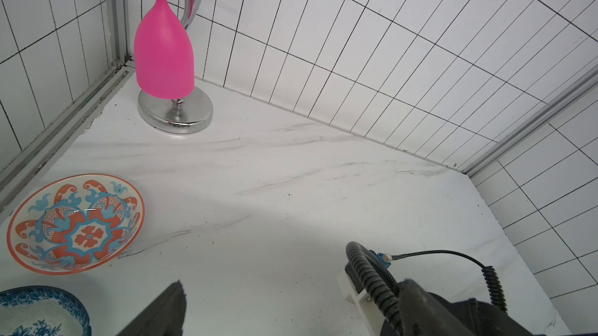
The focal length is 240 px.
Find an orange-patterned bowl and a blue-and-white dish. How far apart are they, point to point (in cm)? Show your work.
Orange-patterned bowl: at (77, 221), depth ≈ 31.1 cm
Blue-and-white dish: at (25, 328), depth ≈ 23.5 cm
Difference across the image ≈ 7.9 cm
Depth difference = 31.1 - 23.5 = 7.6 cm
Distance = √(difference across the image² + depth difference²) = √(7.9² + 7.6²) = 11.0 cm
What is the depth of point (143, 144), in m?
0.430
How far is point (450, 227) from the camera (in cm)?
62.9
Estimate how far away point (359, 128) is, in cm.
74.2
